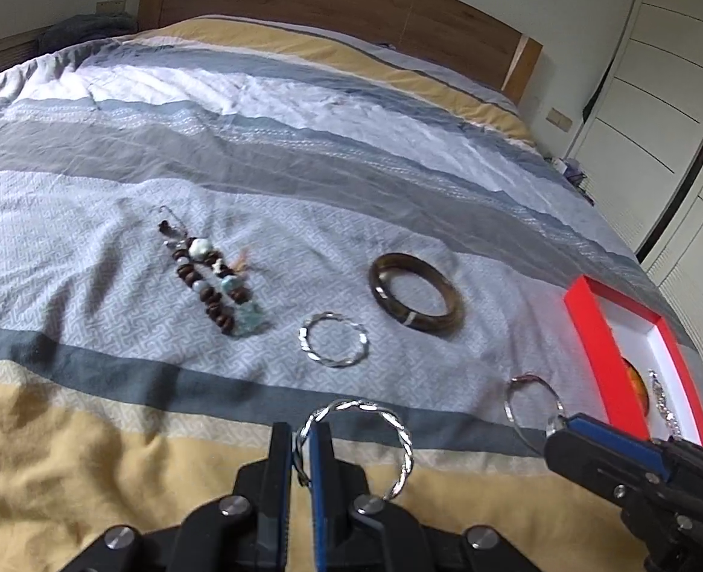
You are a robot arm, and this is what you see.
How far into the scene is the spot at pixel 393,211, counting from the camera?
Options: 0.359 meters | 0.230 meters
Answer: 0.359 meters
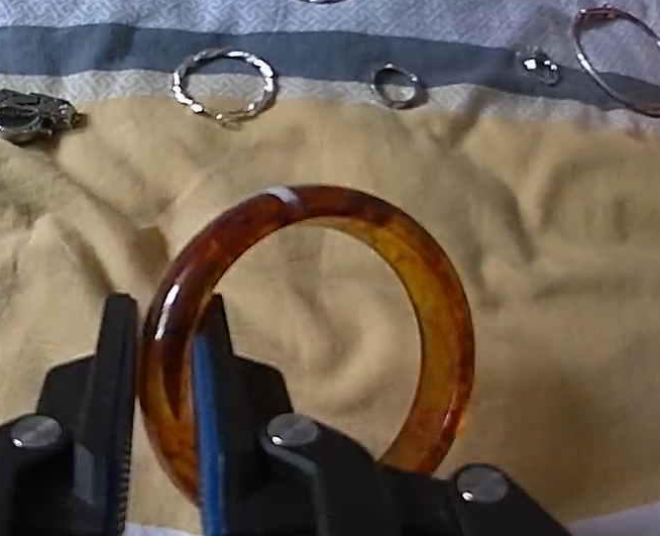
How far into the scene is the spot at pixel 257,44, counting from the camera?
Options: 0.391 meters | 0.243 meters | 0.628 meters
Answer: 0.243 meters
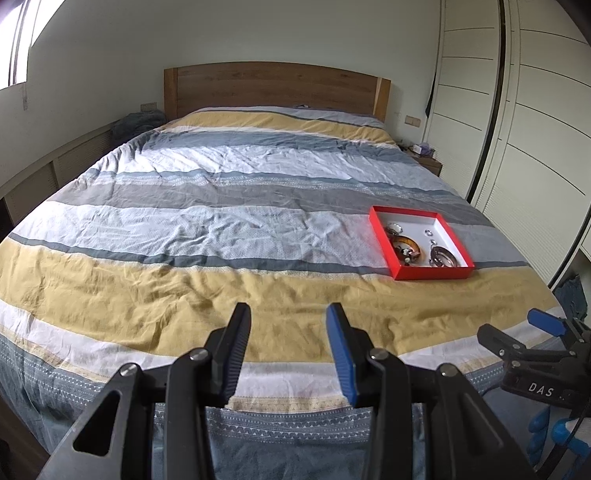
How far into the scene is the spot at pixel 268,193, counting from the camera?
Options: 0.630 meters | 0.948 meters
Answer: 0.630 meters
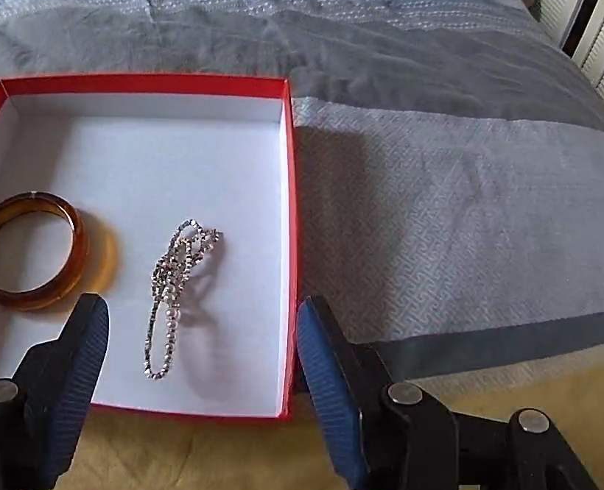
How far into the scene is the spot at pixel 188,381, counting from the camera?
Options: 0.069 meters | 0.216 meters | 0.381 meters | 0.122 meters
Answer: 0.216 meters
